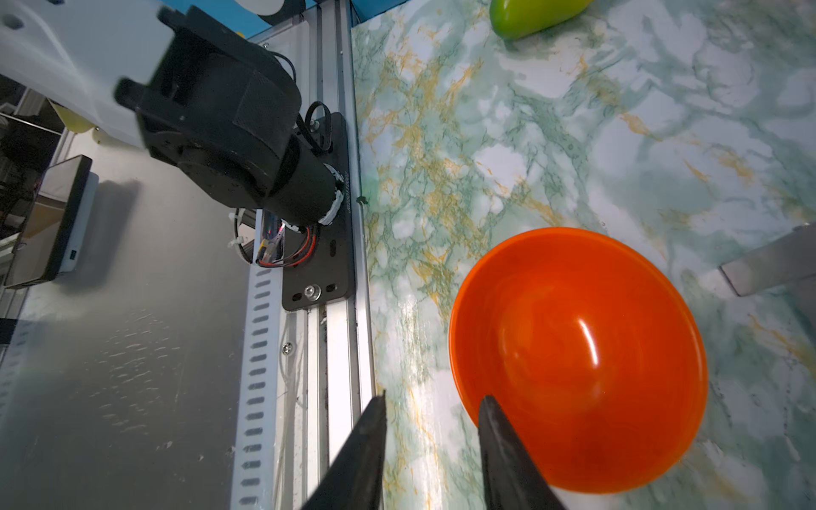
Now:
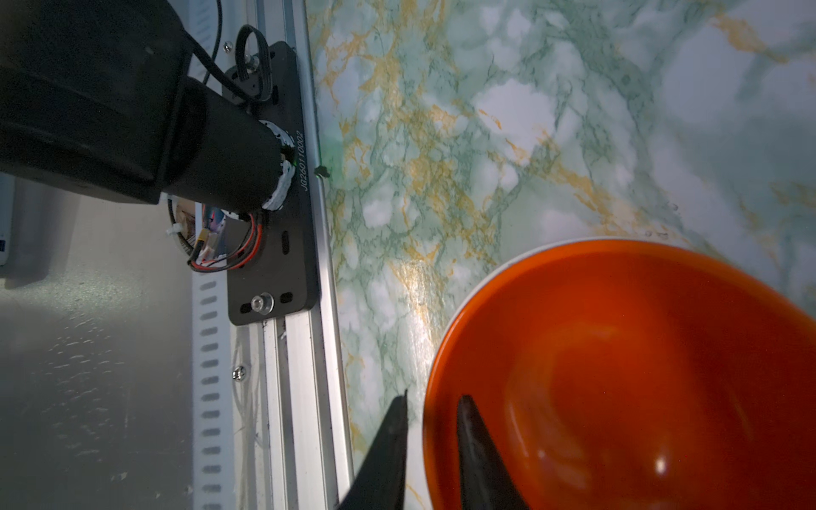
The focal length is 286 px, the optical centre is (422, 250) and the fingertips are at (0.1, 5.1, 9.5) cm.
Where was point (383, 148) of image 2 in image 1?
[408, 184]
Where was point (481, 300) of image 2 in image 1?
[478, 269]
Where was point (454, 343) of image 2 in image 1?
[461, 301]
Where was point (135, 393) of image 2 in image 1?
[187, 373]
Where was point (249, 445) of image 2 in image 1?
[290, 406]
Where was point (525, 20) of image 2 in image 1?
[507, 108]
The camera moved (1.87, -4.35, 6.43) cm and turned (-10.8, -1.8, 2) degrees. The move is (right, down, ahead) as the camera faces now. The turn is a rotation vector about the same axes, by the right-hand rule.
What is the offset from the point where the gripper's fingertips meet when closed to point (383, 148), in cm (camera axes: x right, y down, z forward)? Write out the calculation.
Match in image 1: (408, 184)
Lens distortion: small
With the camera's turn undone = (408, 184) rotated by (10.8, 1.8, -2) degrees = (413, 124)
Parallax in x = 413 - 383 = 30 px
Pixels from centre = 413 - 422 = -9 px
Depth = (focal length * move right - pixels from centre * move ahead) / parallax = (286 * 1.87 - (-9) * 6.43) / 30 = (534.82 - (-57.87)) / 30 = 592.69 / 30 = 19.8 cm
Right of the camera ~ -2.8 cm
Down from the camera ~ -6.6 cm
From the fingertips = (right, down, depth) - fingertips = (-2.8, -6.6, 19.8) - (0.1, 5.1, 9.5) = (-2.9, -11.7, 10.3) cm
Between the fingers? no
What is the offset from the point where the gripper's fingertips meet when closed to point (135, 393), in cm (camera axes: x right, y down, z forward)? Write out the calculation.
Match in image 1: (187, 373)
Lens distortion: small
With the camera's turn undone = (187, 373) rotated by (10.8, 1.8, -2) degrees = (218, 318)
Parallax in x = 218 - 135 = 83 px
Pixels from centre = 218 - 422 = -204 px
Depth = (focal length * move right - pixels from centre * move ahead) / parallax = (286 * 1.87 - (-204) * 6.43) / 83 = (534.82 - (-1311.72)) / 83 = 1846.54 / 83 = 22.2 cm
Right of the camera ~ -22.5 cm
Down from the camera ~ 10.4 cm
From the fingertips = (right, down, depth) - fingertips = (-22.5, 10.4, 22.2) - (0.1, 5.1, 9.5) = (-22.6, 5.3, 12.7) cm
Between the fingers? no
